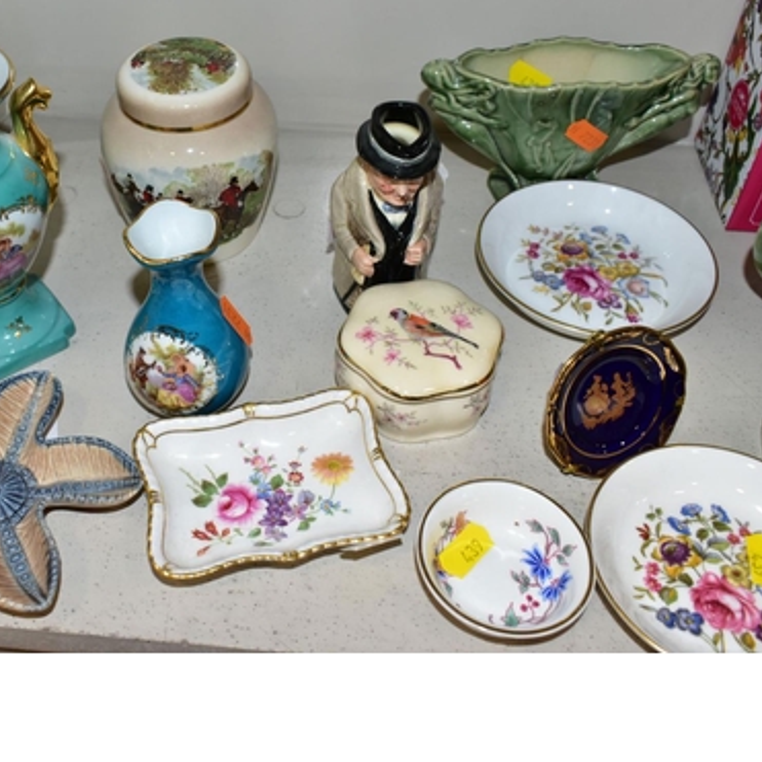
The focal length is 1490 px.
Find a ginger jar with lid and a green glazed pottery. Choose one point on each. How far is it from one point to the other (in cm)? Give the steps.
Ginger jar with lid: pixel (192, 136), depth: about 71.0 cm
Green glazed pottery: pixel (563, 103), depth: about 74.2 cm
Gap across the image: about 18.4 cm
Depth gap = 74.2 - 71.0 = 3.2 cm
Distance = sqrt(gap across the image^2 + depth gap^2) = sqrt(18.4^2 + 3.2^2) = 18.7 cm
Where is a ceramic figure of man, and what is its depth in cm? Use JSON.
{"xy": [387, 202], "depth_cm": 67.9}
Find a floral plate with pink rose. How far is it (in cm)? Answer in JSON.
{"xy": [268, 485], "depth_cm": 65.7}
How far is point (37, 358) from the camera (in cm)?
72.3
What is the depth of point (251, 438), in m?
0.670
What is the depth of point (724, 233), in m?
0.789
